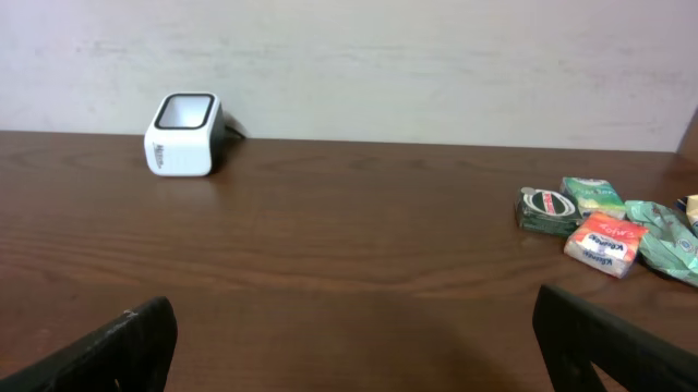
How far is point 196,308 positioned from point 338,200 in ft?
0.69

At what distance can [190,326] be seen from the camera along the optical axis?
11.29 inches

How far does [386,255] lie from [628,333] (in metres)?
0.30

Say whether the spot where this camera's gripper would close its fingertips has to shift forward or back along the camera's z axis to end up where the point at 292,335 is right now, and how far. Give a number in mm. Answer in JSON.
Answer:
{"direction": "forward", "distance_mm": 186}

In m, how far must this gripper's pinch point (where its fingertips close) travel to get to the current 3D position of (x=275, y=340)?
0.21

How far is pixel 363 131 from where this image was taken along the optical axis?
0.61 meters

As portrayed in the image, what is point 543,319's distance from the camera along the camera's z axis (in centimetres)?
9.0

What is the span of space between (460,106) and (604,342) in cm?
55.6

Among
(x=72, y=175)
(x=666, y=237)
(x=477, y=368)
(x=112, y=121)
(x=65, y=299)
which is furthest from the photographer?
(x=112, y=121)

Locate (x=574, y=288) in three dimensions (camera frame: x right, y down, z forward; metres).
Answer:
(0.215, 0.088, 0.330)

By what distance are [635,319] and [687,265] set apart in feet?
0.31

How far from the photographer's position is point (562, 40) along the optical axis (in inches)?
20.59

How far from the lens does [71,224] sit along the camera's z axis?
399 millimetres

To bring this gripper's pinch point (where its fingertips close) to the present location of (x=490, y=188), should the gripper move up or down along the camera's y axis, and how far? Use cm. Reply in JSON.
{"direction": "up", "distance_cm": 4.3}

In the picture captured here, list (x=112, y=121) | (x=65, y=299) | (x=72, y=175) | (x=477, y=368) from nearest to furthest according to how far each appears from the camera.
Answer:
1. (x=477, y=368)
2. (x=65, y=299)
3. (x=72, y=175)
4. (x=112, y=121)

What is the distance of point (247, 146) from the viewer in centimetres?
59.4

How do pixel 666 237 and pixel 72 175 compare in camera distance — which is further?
pixel 72 175

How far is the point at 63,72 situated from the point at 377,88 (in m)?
0.51

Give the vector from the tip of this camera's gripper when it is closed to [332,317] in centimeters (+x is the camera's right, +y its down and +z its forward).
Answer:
(-1.1, 6.9, 20.3)

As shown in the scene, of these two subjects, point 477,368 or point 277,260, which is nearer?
point 477,368

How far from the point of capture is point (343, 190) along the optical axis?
477mm

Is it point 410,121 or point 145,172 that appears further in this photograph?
point 410,121

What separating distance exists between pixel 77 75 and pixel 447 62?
59.6cm

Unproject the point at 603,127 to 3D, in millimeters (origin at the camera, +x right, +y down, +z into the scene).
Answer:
(434, -112, 590)

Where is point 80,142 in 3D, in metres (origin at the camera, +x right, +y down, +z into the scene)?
(-0.450, -0.089, 0.594)

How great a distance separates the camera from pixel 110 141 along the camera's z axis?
1.970 ft

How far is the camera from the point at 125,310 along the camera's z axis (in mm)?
299
